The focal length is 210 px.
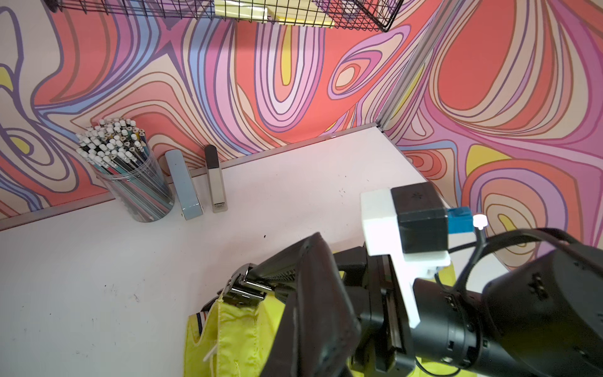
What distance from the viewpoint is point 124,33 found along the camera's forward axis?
1.023ft

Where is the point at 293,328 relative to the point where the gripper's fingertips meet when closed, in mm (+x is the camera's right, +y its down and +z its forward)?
(-3, -5, -24)

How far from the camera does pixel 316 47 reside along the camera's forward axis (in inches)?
19.65

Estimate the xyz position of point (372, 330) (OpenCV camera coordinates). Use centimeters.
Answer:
(5.1, 9.8, 15.3)

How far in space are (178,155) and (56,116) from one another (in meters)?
0.183

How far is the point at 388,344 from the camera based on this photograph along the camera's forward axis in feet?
0.476

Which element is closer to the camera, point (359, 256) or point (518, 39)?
point (359, 256)

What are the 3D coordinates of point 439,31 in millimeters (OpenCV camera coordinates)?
(400, -421, 614)

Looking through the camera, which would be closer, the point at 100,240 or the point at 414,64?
the point at 100,240

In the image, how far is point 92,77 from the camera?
32.6 centimetres

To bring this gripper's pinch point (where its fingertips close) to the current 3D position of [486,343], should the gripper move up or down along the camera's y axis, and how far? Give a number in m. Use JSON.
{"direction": "down", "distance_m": 0.060}

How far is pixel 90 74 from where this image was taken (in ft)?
1.058

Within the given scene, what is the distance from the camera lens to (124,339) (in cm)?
33.6

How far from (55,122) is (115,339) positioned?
13.38 inches

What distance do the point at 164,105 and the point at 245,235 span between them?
296 millimetres

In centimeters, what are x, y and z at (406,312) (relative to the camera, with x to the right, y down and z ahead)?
(7.4, 8.5, 15.0)

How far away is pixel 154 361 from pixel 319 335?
16.29 inches

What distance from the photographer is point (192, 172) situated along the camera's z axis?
1.767ft

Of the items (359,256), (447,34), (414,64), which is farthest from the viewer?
(414,64)

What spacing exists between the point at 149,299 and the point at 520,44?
3.054ft

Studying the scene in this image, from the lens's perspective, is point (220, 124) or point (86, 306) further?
point (220, 124)

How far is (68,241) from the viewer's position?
393 millimetres

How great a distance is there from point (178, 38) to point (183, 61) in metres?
0.035

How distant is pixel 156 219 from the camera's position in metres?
0.439

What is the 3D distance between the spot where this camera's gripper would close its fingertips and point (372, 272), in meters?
0.101

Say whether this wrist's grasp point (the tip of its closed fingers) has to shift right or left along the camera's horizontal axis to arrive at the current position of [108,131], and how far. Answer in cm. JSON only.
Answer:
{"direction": "left", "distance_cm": 28.6}

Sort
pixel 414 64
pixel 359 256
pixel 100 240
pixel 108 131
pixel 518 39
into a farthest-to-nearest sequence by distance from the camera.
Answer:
pixel 414 64, pixel 518 39, pixel 100 240, pixel 108 131, pixel 359 256
